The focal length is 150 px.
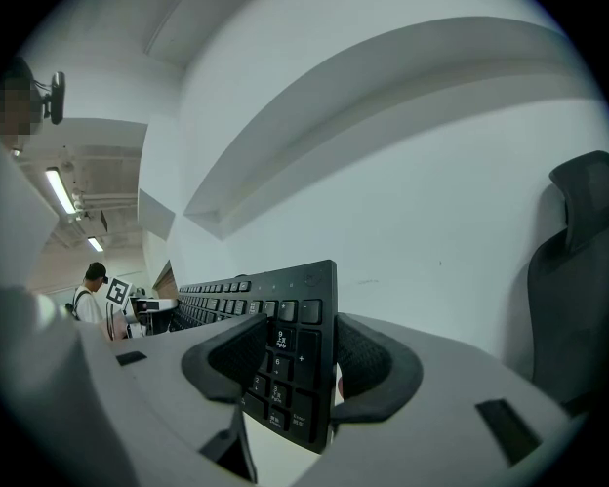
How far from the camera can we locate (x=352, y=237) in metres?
0.334

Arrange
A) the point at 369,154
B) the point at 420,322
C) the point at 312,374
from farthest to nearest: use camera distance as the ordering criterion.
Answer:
the point at 369,154 → the point at 420,322 → the point at 312,374

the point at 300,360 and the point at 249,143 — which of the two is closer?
the point at 300,360

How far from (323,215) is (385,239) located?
0.534 feet

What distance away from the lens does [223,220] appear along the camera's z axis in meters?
0.583

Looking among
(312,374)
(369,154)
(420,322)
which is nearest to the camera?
(312,374)

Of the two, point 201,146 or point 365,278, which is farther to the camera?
point 201,146

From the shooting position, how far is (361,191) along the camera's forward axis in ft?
1.061

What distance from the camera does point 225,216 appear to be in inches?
22.32

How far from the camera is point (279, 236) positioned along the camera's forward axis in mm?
458

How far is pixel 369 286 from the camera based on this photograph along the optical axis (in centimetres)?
31.7

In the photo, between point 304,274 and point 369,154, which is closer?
point 304,274

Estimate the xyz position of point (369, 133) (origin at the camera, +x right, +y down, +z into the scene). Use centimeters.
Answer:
(15.1, -25.5, 27.8)

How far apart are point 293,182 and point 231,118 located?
0.266 meters

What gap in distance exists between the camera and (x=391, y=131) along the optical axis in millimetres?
258

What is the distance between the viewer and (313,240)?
15.45 inches

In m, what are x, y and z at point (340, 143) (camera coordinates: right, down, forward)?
(0.087, -0.242, 0.314)

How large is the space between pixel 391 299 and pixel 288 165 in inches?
16.90

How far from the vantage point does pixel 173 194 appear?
48.4cm

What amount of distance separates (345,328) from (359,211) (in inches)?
11.35

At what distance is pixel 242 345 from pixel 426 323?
0.357 metres

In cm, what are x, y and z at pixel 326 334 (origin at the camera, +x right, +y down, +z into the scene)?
(1.5, 6.1, 9.0)

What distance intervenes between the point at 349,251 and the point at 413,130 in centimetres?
32.4
